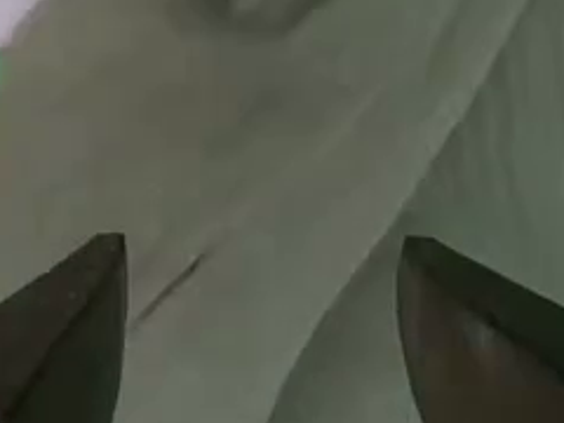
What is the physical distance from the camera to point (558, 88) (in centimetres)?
20.2

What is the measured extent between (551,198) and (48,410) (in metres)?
0.170

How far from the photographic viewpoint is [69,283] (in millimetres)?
87

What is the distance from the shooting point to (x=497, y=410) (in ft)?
0.271

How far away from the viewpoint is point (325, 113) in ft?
0.640

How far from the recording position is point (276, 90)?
0.195 metres

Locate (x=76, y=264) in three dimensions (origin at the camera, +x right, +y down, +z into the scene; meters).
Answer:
(-0.025, 0.007, 0.092)

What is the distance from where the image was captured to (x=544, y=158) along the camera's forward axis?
20.7cm

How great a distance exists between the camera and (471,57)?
0.644ft

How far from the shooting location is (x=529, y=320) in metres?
0.084

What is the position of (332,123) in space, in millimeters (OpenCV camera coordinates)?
(12, -23, 196)

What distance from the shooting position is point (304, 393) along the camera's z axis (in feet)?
0.714

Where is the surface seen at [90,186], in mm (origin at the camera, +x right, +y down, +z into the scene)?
(-52, -7, 202)
